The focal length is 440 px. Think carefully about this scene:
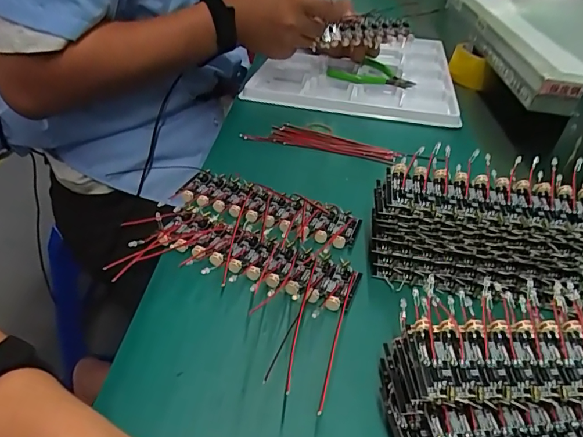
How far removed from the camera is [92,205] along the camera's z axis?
0.65m

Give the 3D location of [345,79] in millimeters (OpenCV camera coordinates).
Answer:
(79, -203, 645)

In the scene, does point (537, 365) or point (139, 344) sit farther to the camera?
point (139, 344)

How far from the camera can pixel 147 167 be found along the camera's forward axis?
0.63 meters

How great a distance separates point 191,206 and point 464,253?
226mm

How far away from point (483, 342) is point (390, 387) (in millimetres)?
60

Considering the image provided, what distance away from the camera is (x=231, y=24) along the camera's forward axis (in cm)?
54.0

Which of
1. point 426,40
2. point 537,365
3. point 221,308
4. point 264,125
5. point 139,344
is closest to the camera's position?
point 537,365

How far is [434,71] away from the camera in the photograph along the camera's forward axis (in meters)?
0.75

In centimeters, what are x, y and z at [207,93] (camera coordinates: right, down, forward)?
(-12.8, -19.0, 67.1)

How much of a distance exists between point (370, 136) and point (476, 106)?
0.769 feet

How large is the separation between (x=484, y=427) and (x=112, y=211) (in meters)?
0.55

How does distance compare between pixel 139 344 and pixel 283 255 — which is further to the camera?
pixel 283 255

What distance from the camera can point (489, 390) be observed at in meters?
0.23

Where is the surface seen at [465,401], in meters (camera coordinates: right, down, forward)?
(0.091, 0.096, 0.232)

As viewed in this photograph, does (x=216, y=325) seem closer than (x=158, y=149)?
Yes

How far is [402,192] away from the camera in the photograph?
1.066 feet

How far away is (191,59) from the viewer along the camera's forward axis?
1.893ft

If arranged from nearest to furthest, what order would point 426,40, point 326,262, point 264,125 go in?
point 326,262 < point 264,125 < point 426,40

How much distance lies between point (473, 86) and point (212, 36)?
18.24 inches

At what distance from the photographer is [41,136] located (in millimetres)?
593

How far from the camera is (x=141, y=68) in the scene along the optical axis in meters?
0.55

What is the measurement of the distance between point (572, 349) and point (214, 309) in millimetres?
223
